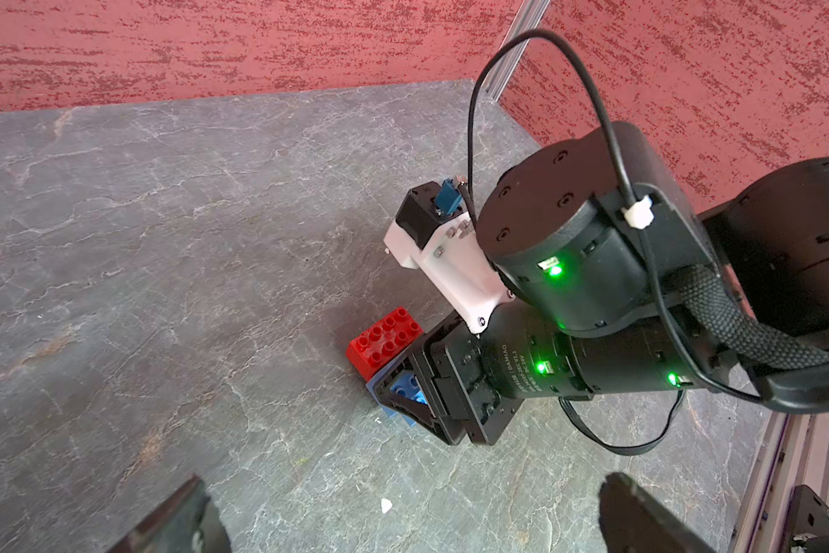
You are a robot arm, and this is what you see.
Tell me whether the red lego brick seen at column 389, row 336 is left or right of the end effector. Left, that's it.
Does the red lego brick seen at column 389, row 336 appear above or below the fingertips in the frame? The red lego brick seen at column 389, row 336 appears above the fingertips in the frame.
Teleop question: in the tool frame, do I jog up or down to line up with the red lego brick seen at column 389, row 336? It's down in the gripper's frame.
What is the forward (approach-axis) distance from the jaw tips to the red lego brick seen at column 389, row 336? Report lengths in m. 0.220 metres ahead.
